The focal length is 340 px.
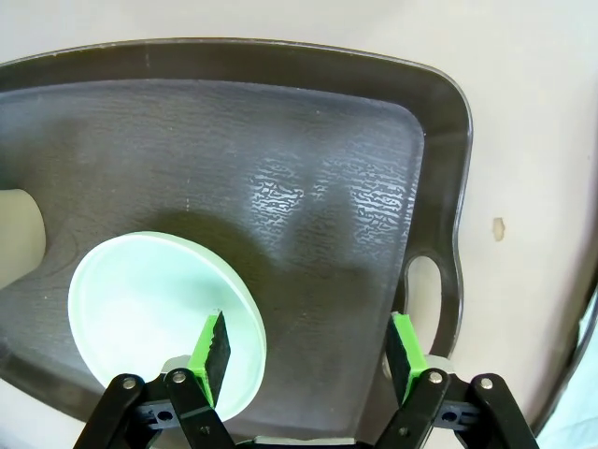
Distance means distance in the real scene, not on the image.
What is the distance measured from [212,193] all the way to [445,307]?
0.483ft

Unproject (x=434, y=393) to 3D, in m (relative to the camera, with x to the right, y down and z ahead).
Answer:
(0.041, 0.050, 0.091)

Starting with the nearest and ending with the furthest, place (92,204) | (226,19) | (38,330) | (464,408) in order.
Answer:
1. (464,408)
2. (226,19)
3. (92,204)
4. (38,330)

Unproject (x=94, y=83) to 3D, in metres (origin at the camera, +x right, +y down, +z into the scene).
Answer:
(-0.137, -0.098, 0.183)

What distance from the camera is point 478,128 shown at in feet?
0.596

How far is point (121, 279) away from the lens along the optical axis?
0.163 m

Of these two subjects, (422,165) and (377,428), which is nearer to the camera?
(422,165)

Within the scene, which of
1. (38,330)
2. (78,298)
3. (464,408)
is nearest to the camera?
(464,408)

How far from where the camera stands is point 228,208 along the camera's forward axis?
19.6 cm

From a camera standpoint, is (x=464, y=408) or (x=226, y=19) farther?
(x=226, y=19)

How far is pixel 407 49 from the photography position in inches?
6.85

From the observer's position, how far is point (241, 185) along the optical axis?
0.193m

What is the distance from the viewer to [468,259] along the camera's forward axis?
19.9 cm

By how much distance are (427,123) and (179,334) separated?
17.7 cm

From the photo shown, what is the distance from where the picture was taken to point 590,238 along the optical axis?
19.0 centimetres

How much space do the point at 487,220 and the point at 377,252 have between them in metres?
0.074

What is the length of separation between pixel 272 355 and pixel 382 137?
6.03 inches

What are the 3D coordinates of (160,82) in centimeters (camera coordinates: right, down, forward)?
(-8.5, -9.0, 18.2)

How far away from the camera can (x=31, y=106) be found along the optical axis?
7.38 inches

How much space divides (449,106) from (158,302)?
184 mm

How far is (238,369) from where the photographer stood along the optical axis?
0.163m

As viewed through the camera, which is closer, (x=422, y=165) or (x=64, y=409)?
(x=422, y=165)

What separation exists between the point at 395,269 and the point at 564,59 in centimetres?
19.6
